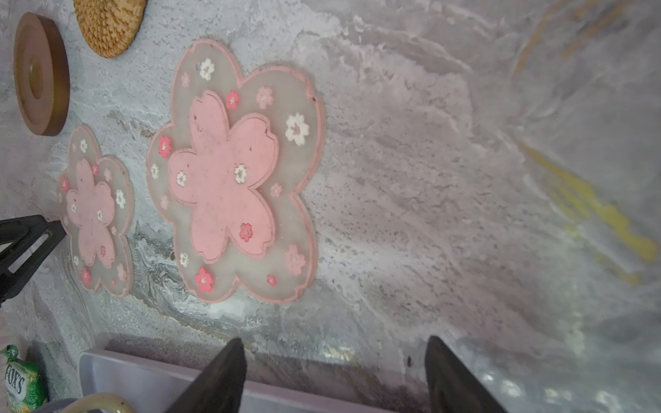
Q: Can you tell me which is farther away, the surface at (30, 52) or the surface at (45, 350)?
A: The surface at (45, 350)
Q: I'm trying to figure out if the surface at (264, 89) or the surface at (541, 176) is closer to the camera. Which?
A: The surface at (541, 176)
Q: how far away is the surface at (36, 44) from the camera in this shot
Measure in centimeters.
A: 25.6 centimetres
